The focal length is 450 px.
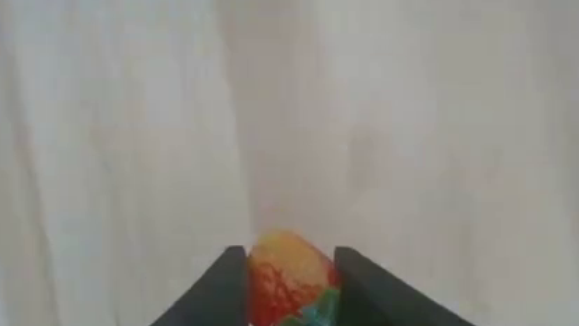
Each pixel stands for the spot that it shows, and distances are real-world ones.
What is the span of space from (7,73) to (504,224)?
0.246m

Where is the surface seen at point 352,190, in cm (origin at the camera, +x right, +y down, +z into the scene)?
(2.9, 1.3, 21.0)

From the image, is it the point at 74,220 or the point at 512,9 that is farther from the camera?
the point at 512,9

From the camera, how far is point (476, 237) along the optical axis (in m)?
0.210

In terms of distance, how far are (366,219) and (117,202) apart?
115 millimetres

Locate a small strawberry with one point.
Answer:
(290,283)

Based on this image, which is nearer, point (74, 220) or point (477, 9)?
point (74, 220)

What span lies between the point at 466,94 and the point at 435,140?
0.087 feet

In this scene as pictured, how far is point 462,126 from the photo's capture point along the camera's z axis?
217mm

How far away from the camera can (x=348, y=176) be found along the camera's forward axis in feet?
0.692

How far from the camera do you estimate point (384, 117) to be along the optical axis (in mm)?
216

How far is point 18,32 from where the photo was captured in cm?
21.4

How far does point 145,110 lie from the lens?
8.31 inches

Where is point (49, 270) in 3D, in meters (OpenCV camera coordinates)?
(-0.112, 0.050, 0.199)

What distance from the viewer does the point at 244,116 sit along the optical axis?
21.3cm

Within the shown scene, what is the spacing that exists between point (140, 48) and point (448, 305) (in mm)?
188

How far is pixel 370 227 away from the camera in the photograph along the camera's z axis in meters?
0.208
